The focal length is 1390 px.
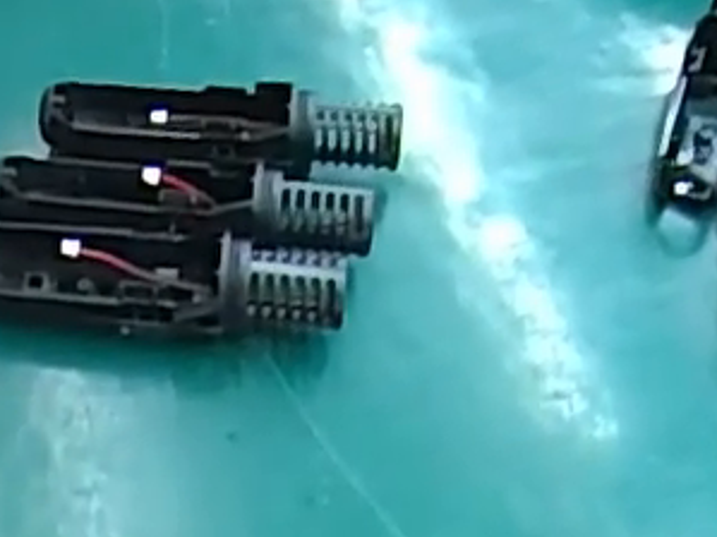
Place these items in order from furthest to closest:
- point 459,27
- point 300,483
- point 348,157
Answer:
point 459,27, point 348,157, point 300,483

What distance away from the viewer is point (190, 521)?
15.23 inches

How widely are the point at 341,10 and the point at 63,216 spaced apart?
17.2 centimetres

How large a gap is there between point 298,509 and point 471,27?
243 mm

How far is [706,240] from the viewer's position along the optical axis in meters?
0.501

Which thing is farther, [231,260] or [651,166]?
[651,166]

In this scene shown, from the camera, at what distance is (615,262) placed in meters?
0.484

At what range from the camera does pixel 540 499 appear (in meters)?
0.408

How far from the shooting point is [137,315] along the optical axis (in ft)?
1.382

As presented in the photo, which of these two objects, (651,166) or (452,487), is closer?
(452,487)

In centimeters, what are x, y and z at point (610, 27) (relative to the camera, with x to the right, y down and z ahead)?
(10.1, -9.7, 56.7)

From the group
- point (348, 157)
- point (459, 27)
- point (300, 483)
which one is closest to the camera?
point (300, 483)

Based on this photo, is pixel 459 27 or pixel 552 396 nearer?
pixel 552 396

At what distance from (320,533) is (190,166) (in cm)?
13.2

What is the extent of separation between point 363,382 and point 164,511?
0.254ft

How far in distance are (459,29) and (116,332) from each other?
208 mm

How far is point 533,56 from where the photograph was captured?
0.552 metres

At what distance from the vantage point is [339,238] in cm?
44.3

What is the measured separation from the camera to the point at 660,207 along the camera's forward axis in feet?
1.653

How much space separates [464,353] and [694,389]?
7.7 cm

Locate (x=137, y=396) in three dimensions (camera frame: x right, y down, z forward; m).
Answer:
(-0.067, 0.039, 0.419)

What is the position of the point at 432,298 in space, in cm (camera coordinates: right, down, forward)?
(2.4, 1.0, 45.2)

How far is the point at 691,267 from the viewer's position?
49.5 centimetres
